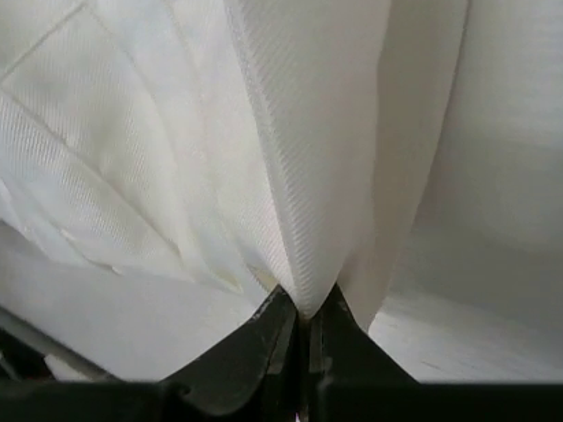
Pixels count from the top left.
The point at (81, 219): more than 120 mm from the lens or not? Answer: yes
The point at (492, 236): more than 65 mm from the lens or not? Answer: yes
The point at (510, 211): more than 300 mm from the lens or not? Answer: no
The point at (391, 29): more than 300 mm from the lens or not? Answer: no
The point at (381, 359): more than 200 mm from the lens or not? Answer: no
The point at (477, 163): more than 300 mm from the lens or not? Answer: no
